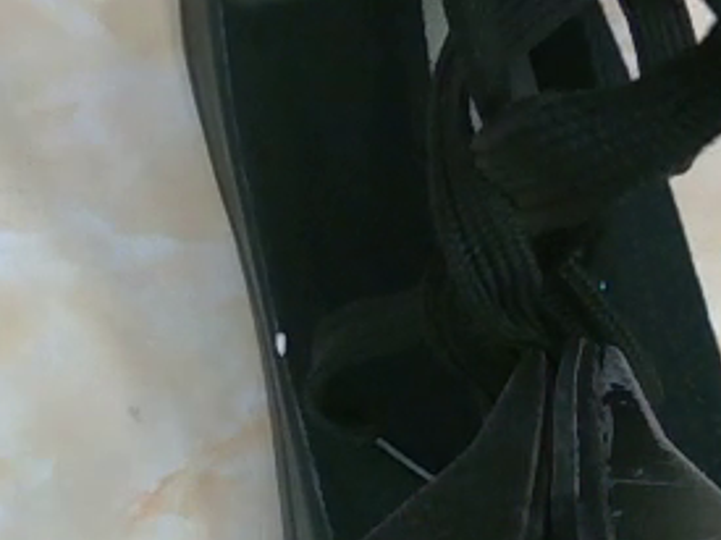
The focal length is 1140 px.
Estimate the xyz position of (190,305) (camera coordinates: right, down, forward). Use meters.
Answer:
(-0.029, 0.006, 0.213)

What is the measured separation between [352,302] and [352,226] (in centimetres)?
1.2

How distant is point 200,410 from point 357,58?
0.071 m

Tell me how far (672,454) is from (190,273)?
4.84 inches

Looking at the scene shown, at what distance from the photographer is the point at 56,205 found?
8.23 inches

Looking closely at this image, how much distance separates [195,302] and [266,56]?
5.1 cm

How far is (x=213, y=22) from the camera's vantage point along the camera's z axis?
7.45 inches

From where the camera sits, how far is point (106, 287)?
0.210 metres

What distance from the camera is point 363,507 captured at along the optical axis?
0.188 metres

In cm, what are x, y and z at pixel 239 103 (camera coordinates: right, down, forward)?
(-1.8, -2.7, 18.6)

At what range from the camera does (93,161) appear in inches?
8.31

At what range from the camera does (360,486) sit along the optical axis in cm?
18.7

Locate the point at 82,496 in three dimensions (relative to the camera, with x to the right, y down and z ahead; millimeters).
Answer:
(-46, 38, 206)

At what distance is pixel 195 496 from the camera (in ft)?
0.691

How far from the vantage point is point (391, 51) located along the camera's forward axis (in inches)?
7.07

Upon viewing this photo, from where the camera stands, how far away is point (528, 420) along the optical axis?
11.8cm

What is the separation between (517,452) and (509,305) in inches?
1.75

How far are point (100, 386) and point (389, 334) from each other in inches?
2.38
